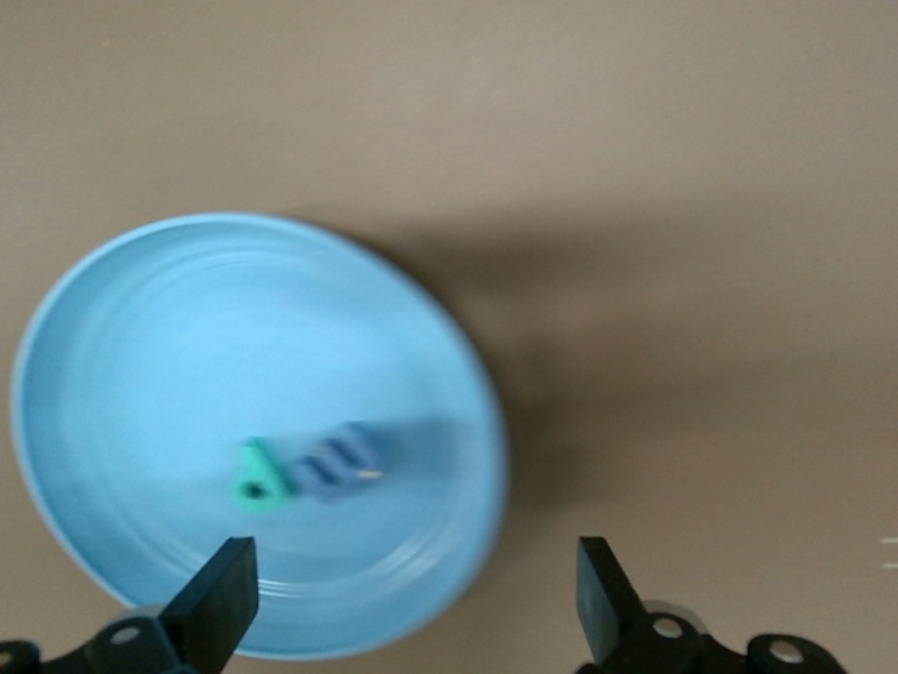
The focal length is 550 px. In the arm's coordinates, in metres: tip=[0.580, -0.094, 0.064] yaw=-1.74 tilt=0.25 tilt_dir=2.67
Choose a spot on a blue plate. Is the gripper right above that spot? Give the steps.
Blue plate: at (211, 330)
Spot straight below the gripper: (440, 444)
Error right in the picture ≈ -0.091 m
Error up in the picture ≈ 0.047 m
Picture right, in the arm's axes = (cos(yaw), sin(yaw)) = (cos(-1.74), sin(-1.74)) = (-0.168, -0.986)
Picture up, in the arm's axes = (-sin(yaw), cos(yaw)) = (0.986, -0.168)
Move = error right * picture right + error up * picture up = -0.091 * (-0.168, -0.986) + 0.047 * (0.986, -0.168) = (0.062, 0.082) m
Target = tip + move = (0.580, -0.094) + (0.062, 0.082) = (0.642, -0.012) m
Length of the move = sqrt(0.062^2 + 0.082^2) = 0.103 m
Lined up (within 0.02 m)? 0.103 >= 0.02, so no
